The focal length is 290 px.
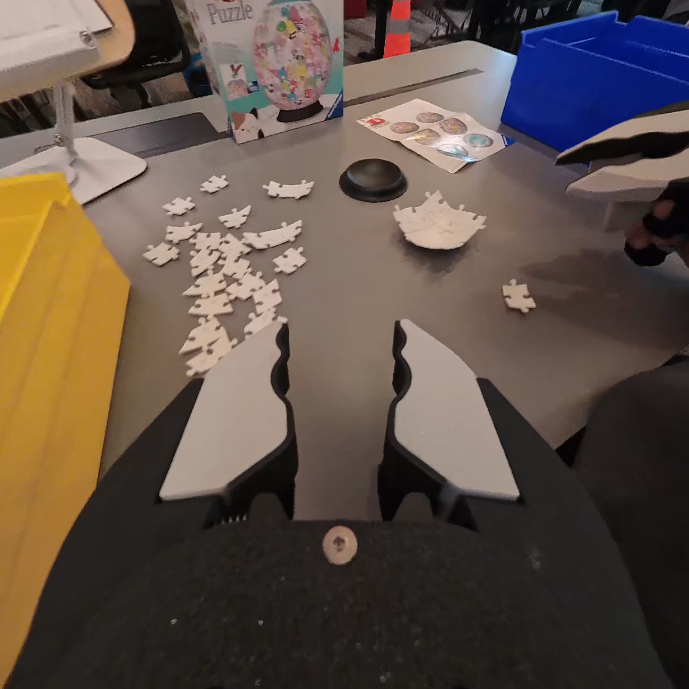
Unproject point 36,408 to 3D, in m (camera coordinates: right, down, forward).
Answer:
(-0.164, 0.034, 0.154)

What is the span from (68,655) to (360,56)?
366.3cm

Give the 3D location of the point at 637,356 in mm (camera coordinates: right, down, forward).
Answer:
(248, 10, 245)

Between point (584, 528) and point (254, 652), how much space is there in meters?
0.060

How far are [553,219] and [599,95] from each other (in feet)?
0.564

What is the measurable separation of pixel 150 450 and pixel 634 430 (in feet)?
0.893

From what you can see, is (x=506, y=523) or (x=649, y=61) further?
(x=649, y=61)

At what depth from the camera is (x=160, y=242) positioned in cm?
32.6

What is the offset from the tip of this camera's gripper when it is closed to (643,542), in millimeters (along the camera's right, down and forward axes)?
(162, 116, 12)

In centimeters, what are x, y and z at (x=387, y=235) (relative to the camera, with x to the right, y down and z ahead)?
(4.9, -12.4, 33.1)

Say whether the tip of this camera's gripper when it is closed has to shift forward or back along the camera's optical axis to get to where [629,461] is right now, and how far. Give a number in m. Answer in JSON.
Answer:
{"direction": "forward", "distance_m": 0.039}

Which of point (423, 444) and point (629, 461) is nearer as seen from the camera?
point (423, 444)

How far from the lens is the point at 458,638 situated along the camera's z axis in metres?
0.040

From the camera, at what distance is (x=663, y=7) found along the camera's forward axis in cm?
134.5

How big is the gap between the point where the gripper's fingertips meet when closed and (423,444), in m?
0.083

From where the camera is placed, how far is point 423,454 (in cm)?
6.8

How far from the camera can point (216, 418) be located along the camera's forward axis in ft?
0.253

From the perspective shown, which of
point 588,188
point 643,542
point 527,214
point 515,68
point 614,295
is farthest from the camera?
point 515,68

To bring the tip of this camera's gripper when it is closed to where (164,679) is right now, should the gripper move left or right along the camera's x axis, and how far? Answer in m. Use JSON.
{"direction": "left", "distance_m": 0.022}

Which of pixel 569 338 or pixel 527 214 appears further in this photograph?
pixel 527 214

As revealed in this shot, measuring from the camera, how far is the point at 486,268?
30.2 centimetres

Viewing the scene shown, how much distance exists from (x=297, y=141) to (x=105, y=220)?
0.289 m

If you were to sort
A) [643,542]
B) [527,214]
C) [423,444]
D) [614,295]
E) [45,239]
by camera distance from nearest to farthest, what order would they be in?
[423,444] → [643,542] → [45,239] → [614,295] → [527,214]

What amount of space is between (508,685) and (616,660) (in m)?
0.018

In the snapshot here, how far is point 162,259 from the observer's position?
0.306 m

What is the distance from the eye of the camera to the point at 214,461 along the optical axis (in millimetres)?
66

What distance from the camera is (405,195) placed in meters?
0.373
